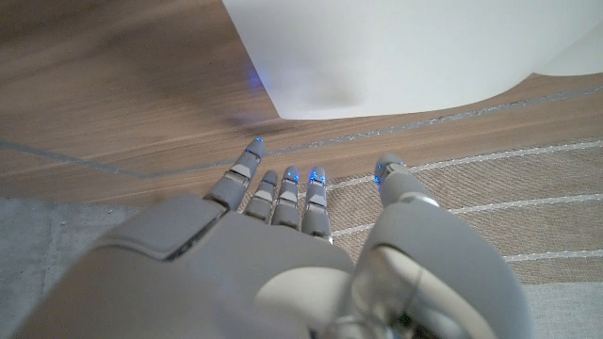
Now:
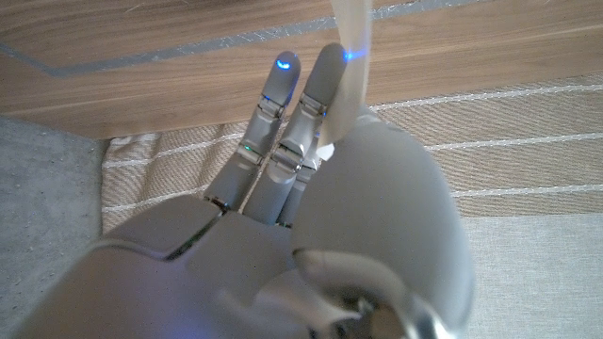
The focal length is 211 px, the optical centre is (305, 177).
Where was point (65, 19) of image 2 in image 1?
[178, 148]
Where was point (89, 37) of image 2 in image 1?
[192, 155]
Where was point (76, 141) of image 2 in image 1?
[135, 212]
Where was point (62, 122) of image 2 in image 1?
[129, 201]
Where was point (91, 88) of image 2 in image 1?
[170, 181]
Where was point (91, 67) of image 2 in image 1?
[180, 170]
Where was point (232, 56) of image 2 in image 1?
[315, 150]
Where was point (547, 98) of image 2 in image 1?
out of view
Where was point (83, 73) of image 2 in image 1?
[169, 174]
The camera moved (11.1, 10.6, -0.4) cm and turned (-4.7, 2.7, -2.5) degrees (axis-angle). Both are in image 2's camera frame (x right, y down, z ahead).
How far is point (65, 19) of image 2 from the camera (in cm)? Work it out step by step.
Same point in image 1: (178, 148)
Lens distortion: small, but non-square pixels can throw off triangulation
Depth ≈ 23.4 cm
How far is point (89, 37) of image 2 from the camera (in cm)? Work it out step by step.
Same point in image 1: (192, 155)
Lens distortion: small, but non-square pixels can throw off triangulation
Depth ≈ 25.9 cm
